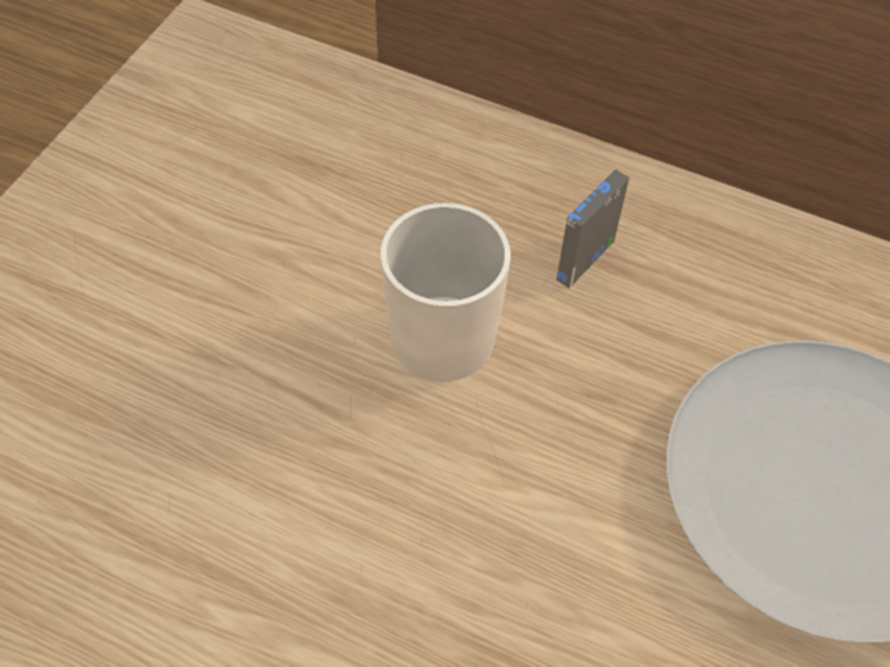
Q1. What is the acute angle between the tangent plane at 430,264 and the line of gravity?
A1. 3°

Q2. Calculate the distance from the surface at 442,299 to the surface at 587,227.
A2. 3.9 inches

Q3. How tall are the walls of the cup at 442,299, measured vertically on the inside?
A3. 3.2 inches

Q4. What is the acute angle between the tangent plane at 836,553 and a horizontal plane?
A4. 0°

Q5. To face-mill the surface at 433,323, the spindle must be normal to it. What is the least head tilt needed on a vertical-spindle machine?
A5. 88°

